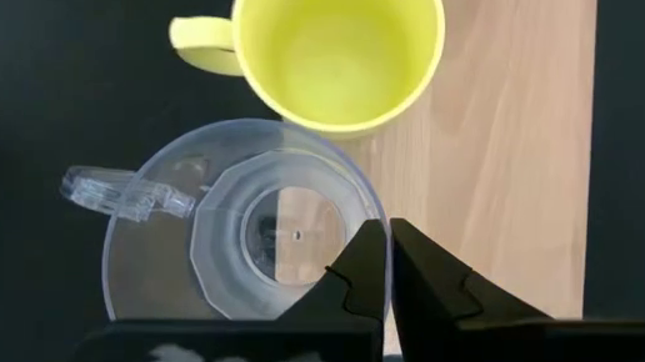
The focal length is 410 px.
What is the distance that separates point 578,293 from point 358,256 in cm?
24.7

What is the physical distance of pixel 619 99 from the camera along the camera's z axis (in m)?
0.294

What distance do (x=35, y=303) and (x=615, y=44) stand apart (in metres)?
0.474

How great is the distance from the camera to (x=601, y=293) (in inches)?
11.88

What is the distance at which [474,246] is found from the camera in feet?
0.840

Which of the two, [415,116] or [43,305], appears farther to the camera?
[43,305]

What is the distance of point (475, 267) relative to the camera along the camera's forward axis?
0.257 m

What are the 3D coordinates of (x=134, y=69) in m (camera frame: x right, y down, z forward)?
(-0.136, -0.081, 0.296)

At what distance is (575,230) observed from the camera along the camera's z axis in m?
0.258

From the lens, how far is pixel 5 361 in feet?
1.010

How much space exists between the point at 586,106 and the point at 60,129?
0.366 m

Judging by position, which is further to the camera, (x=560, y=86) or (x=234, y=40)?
(x=560, y=86)

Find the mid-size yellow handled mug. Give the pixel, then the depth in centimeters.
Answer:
(338, 33), 24.5 centimeters

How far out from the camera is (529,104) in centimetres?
25.2

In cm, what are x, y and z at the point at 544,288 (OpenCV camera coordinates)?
(14.5, 7.1, 25.8)

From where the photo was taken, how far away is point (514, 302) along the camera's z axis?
6.2cm

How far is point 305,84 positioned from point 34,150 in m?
0.206

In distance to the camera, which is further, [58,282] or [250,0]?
[58,282]
